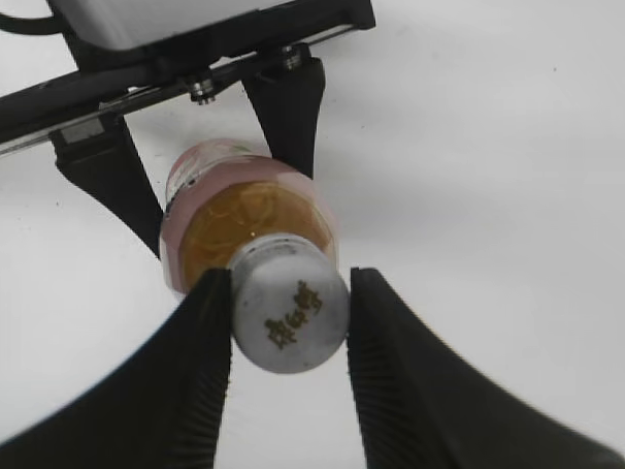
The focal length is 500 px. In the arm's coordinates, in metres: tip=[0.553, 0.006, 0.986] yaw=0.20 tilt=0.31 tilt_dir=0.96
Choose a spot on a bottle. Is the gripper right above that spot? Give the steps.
Bottle: pixel (245, 215)
Spot straight below the gripper: (292, 308)
Gap right in the image ≈ -0.004 m
Gap up in the image ≈ 0.014 m
Image right, in the arm's axes = (cos(yaw), sin(yaw)) = (cos(0.20), sin(0.20)) = (0.980, 0.199)
Image up, in the arm's axes = (-sin(yaw), cos(yaw)) = (-0.199, 0.980)
Move = gap right × image right + gap up × image up = -0.004 × (0.980, 0.199) + 0.014 × (-0.199, 0.980) = (-0.007, 0.013) m
New position = tip + move = (0.553, 0.006) + (-0.007, 0.013) = (0.546, 0.019) m
Length of the move = √((-0.007)² + 0.013²) = 0.015 m
Lined up (within 0.02 m)? 0.015 < 0.02, so yes
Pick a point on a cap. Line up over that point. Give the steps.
Cap: pixel (291, 295)
Spot straight below the gripper: (292, 308)
Gap right in the image ≈ -0.001 m
Gap up in the image ≈ 0.005 m
Image right, in the arm's axes = (cos(yaw), sin(yaw)) = (cos(0.20), sin(0.20)) = (0.980, 0.199)
Image up, in the arm's axes = (-sin(yaw), cos(yaw)) = (-0.199, 0.980)
Move = gap right × image right + gap up × image up = -0.001 × (0.980, 0.199) + 0.005 × (-0.199, 0.980) = (-0.002, 0.005) m
New position = tip + move = (0.553, 0.006) + (-0.002, 0.005) = (0.551, 0.011) m
Length of the move = √((-0.002)² + 0.005²) = 0.005 m
Lined up before moving (within 0.02 m)? 0.005 < 0.02, so yes
